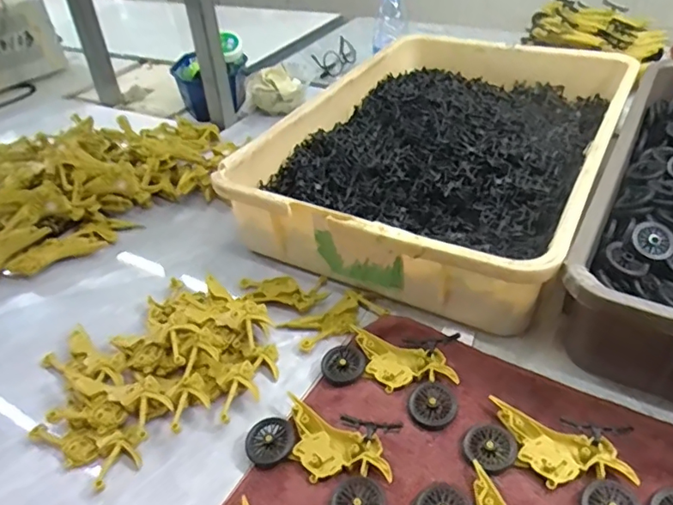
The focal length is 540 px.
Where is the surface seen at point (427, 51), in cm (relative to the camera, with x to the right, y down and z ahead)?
(14.5, -31.8, 85.3)

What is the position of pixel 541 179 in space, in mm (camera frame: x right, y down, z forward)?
(227, -81, 597)

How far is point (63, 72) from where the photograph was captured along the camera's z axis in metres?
1.119

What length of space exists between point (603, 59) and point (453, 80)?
211 millimetres

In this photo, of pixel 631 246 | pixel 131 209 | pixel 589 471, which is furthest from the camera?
pixel 131 209

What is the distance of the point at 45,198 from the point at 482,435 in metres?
0.542

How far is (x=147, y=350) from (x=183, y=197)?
271 mm

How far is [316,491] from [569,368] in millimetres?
235

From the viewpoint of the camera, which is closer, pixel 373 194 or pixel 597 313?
pixel 597 313

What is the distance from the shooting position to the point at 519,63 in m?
0.820

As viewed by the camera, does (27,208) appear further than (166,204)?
No

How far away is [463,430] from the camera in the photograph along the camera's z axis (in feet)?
1.345

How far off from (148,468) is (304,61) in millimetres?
879

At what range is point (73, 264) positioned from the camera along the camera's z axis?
601mm

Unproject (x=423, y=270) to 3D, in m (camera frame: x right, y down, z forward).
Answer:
(0.078, 0.016, 0.482)

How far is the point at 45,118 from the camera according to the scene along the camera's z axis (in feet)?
3.171

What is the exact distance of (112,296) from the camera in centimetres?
56.7

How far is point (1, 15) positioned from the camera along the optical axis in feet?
3.469

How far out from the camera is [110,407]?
0.435 metres

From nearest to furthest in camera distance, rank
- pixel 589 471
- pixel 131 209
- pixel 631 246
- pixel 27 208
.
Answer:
pixel 589 471, pixel 631 246, pixel 27 208, pixel 131 209

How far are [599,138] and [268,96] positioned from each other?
1.629 ft

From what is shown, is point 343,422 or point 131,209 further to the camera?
point 131,209

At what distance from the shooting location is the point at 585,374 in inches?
17.74
